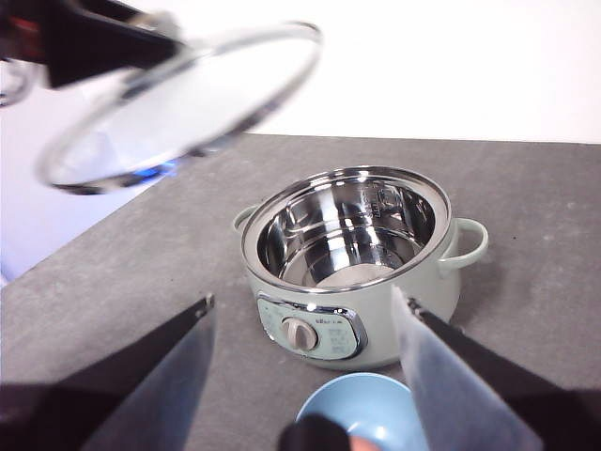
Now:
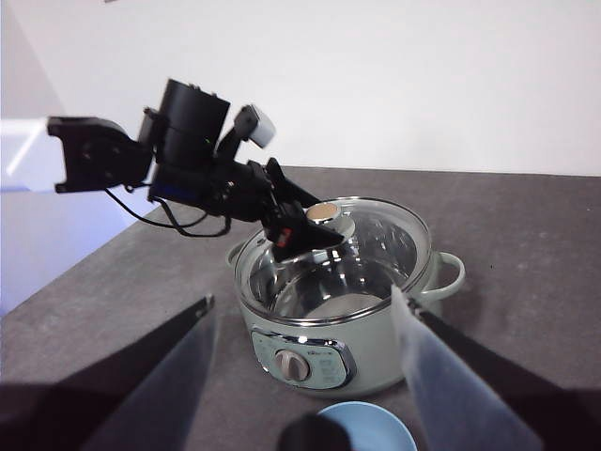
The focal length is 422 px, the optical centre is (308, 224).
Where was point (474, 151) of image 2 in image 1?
[498, 118]
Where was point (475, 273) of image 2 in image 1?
[497, 244]
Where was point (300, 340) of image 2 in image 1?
[309, 308]
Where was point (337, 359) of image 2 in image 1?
[347, 328]
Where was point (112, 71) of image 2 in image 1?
hidden
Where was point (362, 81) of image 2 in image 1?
[380, 42]
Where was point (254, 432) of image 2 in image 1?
[260, 403]
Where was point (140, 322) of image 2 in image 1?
[146, 290]
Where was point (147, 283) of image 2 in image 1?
[155, 251]
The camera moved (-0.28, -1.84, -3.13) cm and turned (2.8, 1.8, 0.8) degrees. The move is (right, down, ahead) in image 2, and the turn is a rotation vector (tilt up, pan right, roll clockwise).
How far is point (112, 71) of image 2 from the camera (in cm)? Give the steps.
In image 1: hidden, so can't triangulate
Depth ≈ 119.2 cm
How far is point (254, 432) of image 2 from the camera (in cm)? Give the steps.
In image 1: (260, 403)
Lens distortion: small
Corrected for the turn = (260, 403) rotated by (-2.8, -1.8, -0.8) degrees = (248, 429)
Parallax in x = 248 − 254 = -6 px, too small to triangulate
Depth ≈ 48.5 cm
